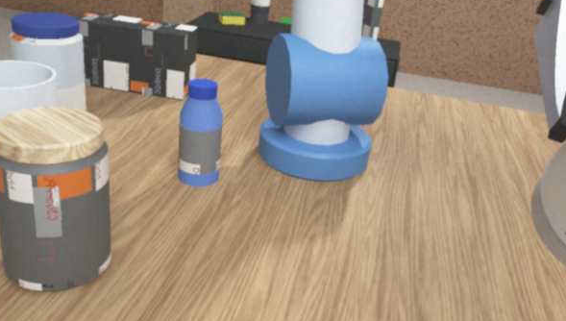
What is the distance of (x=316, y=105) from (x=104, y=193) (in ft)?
0.87

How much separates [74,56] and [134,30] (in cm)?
15.7

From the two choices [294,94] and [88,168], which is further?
[294,94]

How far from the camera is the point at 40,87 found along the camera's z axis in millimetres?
528

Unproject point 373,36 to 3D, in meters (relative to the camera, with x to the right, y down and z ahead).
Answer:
(0.341, -0.470, 2.081)

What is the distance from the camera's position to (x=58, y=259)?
1.335 feet

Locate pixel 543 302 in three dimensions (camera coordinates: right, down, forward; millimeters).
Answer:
(226, 123, 477)

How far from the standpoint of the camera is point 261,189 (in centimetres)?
60.3

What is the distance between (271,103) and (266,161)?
0.07m

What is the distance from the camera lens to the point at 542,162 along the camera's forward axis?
756mm

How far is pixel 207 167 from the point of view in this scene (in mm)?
586

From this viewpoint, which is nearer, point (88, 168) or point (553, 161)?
point (553, 161)

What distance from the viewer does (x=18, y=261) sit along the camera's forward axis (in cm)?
40.7

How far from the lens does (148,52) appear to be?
0.79 meters

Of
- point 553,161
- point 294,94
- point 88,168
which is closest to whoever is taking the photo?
point 553,161

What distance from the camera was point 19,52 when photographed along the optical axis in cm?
62.1

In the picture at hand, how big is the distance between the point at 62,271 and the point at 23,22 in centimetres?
33.4
